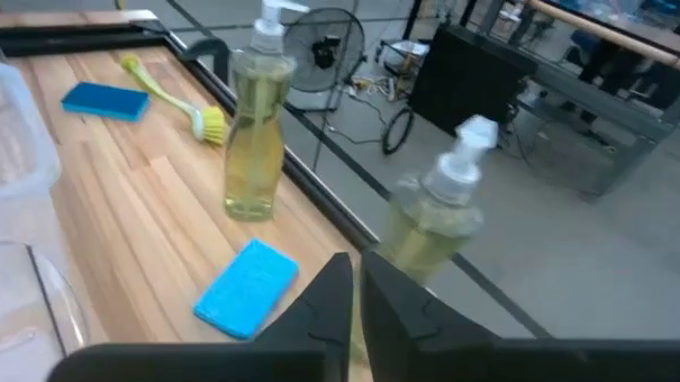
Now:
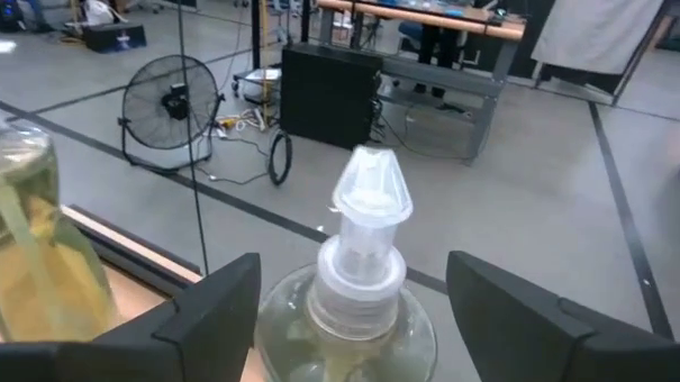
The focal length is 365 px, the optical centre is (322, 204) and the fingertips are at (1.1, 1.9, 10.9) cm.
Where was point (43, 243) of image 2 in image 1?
[266, 124]
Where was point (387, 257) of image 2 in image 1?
[472, 166]
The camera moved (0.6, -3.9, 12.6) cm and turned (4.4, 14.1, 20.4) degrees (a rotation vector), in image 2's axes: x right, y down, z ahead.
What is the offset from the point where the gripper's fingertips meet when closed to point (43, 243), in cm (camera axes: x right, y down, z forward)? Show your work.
Match in image 1: (266, 124)
Lens distortion: small
Corrected for the turn = (266, 124) rotated by (-4.4, -14.1, -20.4) degrees = (150, 190)
Parallax in x = 150 − 43 = 107 px
Pixels from centre = 150 − 322 = -172 px
Depth = (focal length × move right − pixels from centre × move ahead) / parallax = (365 × 0.6 − (-172) × 12.6) / 107 = (219 − (-2167.2)) / 107 = 2386.2 / 107 = 22.3 cm
Right of the camera ≈ -17.3 cm
Down from the camera ≈ 2.4 cm
Offset = (right, down, depth) − fingertips = (-17.3, 2.4, 22.3) − (1.1, 1.9, 10.9) = (-18.4, 0.5, 11.4) cm
Would closing now pinch that exact spot? no
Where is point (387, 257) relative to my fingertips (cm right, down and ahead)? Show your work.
Match in image 1: (472, 166)
Lens distortion: small
Corrected for the turn = (472, 166) rotated by (-4.4, -14.1, -20.4) degrees = (360, 164)
Parallax in y = 164 − 257 = -93 px
Pixels from centre = 164 − 204 = -40 px
Depth = (focal length × move down − pixels from centre × move ahead) / parallax = (365 × (-3.9) − (-40) × 12.6) / (-93) = (-1423.5 − (-504)) / (-93) = -919.5 / (-93) = 9.9 cm
Right of the camera = (x − centre x) × depth / focal length = (387 − 322) × 9.9 / 365 = 1.8 cm
Down from the camera = (y − centre y) × depth / focal length = (257 − 204) × 9.9 / 365 = 1.4 cm
Offset = (right, down, depth) − fingertips = (1.8, 1.4, 9.9) − (1.1, 1.9, 10.9) = (0.7, -0.5, -1.0) cm
Would closing now pinch that exact spot? yes
